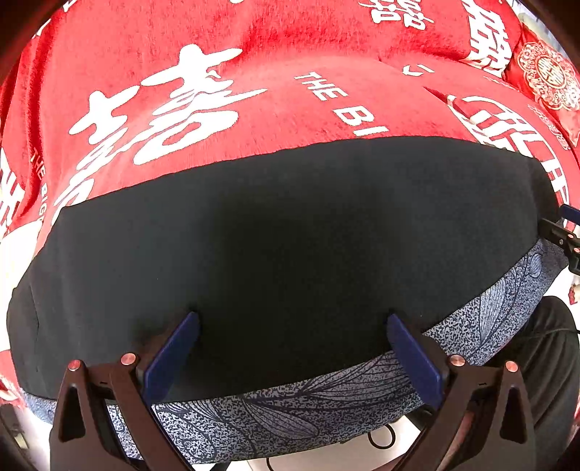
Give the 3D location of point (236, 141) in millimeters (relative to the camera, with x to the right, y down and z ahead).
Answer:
(-45, -87, 165)

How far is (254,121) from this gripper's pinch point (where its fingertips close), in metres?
0.16

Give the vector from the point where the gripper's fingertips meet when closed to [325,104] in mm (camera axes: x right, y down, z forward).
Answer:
(33, -174, 54)

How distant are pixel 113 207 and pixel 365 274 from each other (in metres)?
0.16

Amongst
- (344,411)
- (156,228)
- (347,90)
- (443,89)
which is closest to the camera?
(344,411)

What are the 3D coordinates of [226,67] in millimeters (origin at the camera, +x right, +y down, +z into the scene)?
(-111, -306, 278)

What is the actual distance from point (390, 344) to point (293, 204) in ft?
0.28

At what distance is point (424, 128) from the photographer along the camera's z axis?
162mm

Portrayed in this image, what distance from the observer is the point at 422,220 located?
106 millimetres

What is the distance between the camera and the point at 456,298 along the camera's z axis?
98 mm

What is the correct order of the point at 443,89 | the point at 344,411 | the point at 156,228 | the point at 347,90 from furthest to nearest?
the point at 443,89
the point at 347,90
the point at 156,228
the point at 344,411

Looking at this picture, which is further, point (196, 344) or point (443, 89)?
point (443, 89)

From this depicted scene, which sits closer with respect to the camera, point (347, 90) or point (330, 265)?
point (330, 265)

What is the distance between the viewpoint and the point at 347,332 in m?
0.10

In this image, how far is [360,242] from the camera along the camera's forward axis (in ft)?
0.35

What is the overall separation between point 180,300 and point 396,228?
4.60 inches

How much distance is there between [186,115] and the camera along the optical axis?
207 mm

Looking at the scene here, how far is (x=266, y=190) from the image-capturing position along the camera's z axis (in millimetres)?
112

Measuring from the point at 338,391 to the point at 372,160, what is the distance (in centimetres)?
12.4

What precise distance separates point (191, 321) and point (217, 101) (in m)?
0.24

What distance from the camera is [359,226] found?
10.7 cm

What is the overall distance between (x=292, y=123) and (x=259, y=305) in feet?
0.50

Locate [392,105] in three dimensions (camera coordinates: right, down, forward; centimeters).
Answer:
(10.4, -14.7, 18.1)

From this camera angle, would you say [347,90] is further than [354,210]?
Yes

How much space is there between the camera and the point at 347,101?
0.606ft

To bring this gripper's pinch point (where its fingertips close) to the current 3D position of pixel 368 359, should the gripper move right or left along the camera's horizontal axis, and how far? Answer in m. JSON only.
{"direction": "right", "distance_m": 0.038}

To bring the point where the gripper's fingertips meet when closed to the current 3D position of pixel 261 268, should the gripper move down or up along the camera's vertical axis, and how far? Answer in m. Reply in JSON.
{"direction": "up", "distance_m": 0.025}
